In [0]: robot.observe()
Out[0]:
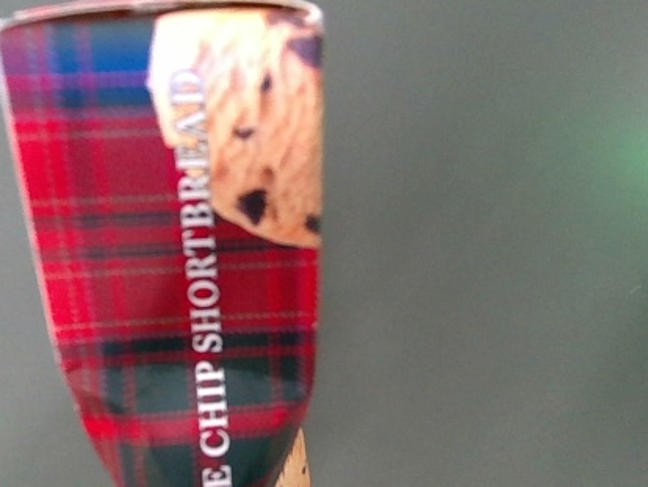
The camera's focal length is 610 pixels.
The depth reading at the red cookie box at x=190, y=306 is 0.081 m.
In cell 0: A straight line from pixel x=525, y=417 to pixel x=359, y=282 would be 0.176 m long.
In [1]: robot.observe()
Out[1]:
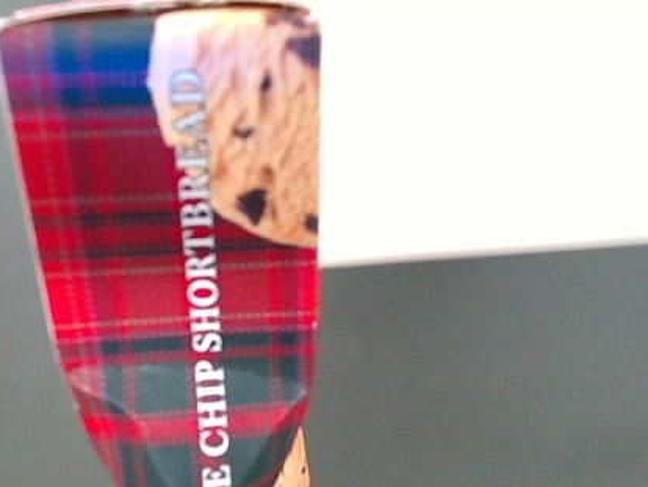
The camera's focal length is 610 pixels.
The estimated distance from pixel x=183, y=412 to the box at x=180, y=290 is 0.018 m.
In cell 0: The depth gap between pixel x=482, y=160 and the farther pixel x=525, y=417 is 0.065 m.
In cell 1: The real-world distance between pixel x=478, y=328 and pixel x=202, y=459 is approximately 0.401 m.
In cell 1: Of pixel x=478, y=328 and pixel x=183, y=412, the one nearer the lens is pixel x=183, y=412.
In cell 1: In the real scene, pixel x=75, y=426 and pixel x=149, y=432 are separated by 0.389 m, point to point.
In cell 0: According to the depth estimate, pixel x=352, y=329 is 0.373 m from the camera.
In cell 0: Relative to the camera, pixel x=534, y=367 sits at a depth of 0.434 m.
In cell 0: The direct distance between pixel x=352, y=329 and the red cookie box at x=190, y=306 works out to 0.298 m.
